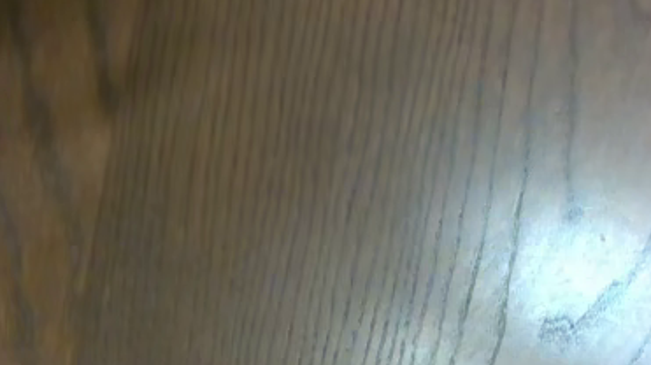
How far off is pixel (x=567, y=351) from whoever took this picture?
approximately 23.5cm

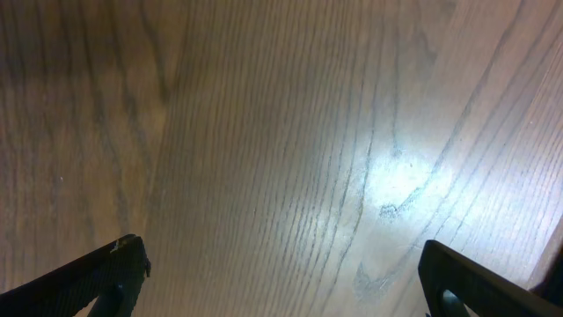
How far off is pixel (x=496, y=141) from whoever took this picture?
approximately 23.7cm

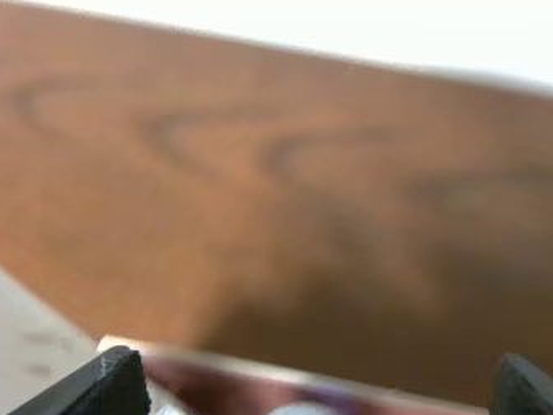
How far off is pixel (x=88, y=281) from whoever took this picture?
approximately 33.8cm

